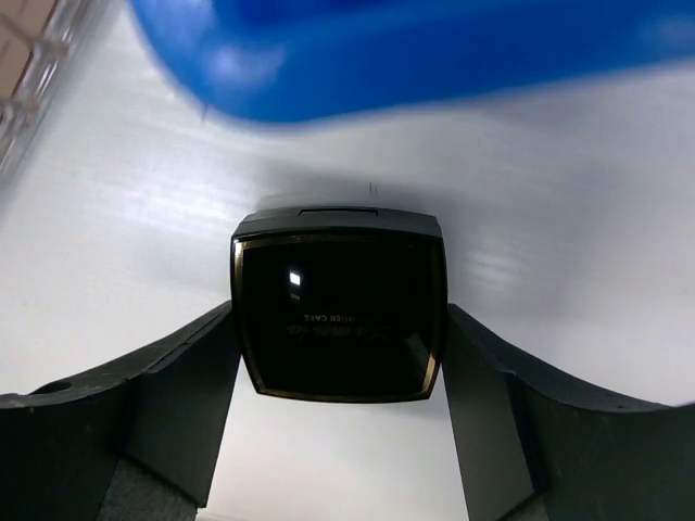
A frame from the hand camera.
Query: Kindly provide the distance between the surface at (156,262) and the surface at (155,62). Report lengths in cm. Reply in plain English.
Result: The vector from the surface at (156,262) to the surface at (155,62) has a length of 6.7 centimetres.
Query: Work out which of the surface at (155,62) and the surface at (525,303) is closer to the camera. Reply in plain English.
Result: Of the surface at (525,303) and the surface at (155,62), the one nearer the lens is the surface at (155,62).
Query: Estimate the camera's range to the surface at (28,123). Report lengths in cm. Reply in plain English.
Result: The distance from the camera to the surface at (28,123) is 13.0 centimetres.
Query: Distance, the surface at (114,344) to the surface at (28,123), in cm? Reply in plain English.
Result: In the real scene, the surface at (114,344) and the surface at (28,123) are separated by 8.7 centimetres, point to point.
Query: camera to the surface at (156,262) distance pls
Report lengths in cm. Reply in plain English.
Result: The camera's distance to the surface at (156,262) comes out to 15.1 centimetres.
